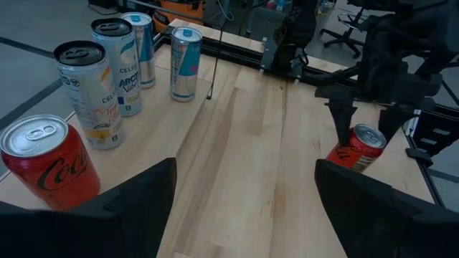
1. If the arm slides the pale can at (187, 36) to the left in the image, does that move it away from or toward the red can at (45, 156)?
Toward.
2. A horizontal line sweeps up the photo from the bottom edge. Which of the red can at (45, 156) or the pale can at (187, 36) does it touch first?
The red can.
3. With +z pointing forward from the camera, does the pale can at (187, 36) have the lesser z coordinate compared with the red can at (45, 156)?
No.
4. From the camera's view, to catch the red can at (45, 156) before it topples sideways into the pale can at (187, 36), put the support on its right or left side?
Right.
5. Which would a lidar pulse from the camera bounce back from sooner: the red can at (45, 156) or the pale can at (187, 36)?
The red can.
